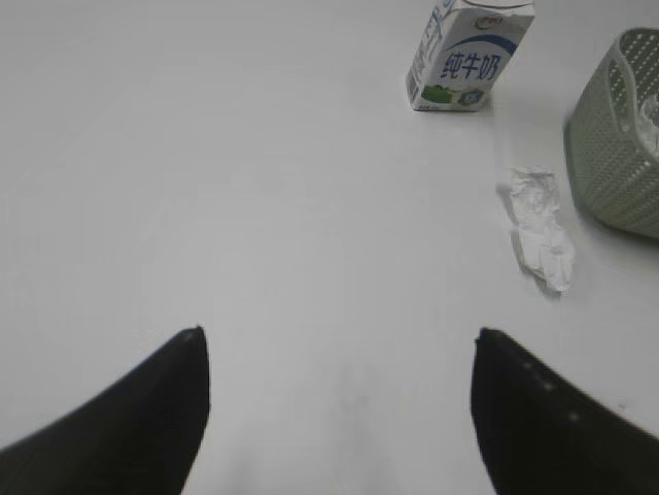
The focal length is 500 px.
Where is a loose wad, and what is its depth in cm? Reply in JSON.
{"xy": [540, 225], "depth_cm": 39.6}
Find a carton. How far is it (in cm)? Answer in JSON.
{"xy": [469, 58], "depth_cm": 40.6}
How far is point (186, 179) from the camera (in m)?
0.385
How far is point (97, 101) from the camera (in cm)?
40.6
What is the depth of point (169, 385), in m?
0.095
